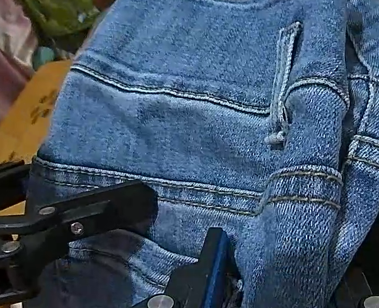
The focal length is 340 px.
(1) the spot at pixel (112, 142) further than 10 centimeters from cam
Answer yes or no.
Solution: yes
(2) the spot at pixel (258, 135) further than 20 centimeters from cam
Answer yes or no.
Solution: no
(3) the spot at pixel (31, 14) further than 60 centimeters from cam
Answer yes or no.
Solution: yes
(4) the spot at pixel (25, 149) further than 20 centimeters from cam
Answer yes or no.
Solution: yes
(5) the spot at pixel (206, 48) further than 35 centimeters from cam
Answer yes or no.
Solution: no
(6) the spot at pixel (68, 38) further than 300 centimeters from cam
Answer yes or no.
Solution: no
